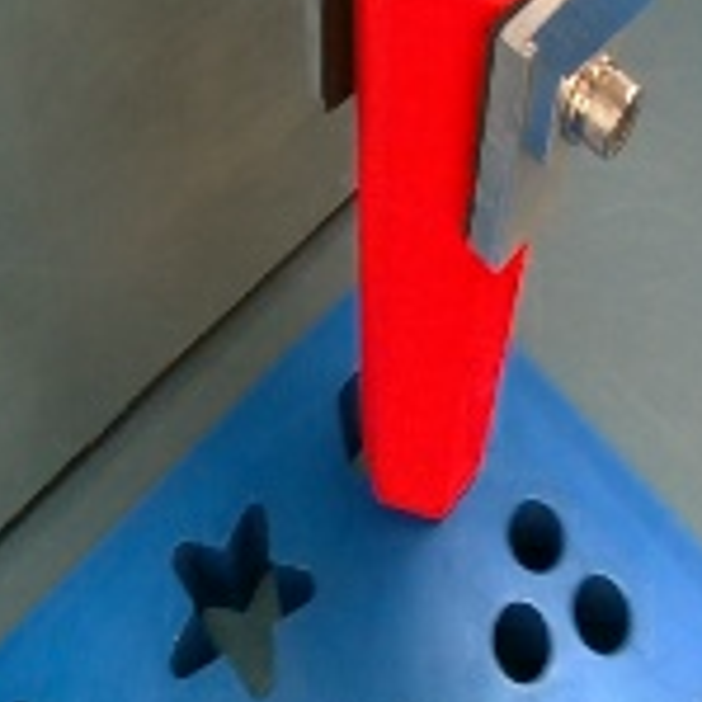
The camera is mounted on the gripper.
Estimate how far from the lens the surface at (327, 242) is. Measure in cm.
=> 34.6 cm.
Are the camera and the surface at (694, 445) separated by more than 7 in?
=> Yes.
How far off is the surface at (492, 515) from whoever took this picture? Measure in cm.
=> 24.0 cm.
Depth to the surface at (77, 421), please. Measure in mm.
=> 299 mm.
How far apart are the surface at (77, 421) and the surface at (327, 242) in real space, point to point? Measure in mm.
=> 123 mm.
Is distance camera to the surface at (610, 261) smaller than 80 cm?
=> Yes.
